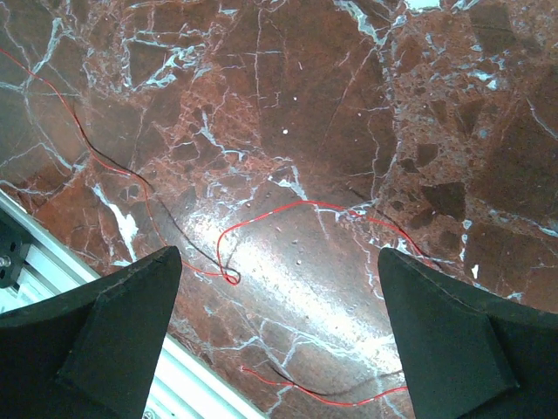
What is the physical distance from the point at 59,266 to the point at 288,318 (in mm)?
240

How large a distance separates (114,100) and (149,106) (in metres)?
0.038

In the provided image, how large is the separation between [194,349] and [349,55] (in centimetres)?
26.6

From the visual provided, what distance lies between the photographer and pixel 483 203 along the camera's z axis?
0.218 m

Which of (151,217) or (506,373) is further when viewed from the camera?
(151,217)

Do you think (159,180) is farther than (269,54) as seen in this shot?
Yes

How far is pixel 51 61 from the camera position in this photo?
12.64 inches

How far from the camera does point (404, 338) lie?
0.125 m

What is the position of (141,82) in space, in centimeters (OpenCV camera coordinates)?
(-12.0, -11.1, 29.1)

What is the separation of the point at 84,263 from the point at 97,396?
28.1 centimetres

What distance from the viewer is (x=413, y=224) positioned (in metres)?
0.232

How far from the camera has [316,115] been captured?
0.247 metres

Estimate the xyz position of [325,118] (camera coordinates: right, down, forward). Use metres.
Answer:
(0.032, -0.067, 0.245)

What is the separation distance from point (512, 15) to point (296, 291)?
8.97 inches

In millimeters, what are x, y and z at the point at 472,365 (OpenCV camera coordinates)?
(45, 36, 80)

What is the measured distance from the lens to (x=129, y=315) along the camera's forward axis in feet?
0.344

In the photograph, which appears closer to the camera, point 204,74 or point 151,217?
point 204,74

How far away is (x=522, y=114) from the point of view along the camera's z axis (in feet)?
0.678

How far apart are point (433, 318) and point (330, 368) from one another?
0.182 m

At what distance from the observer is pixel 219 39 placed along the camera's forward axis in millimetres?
265

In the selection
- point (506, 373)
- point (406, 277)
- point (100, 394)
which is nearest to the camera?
point (506, 373)

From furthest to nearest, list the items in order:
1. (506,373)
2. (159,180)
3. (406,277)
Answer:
1. (159,180)
2. (406,277)
3. (506,373)

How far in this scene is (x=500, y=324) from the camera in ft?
0.233
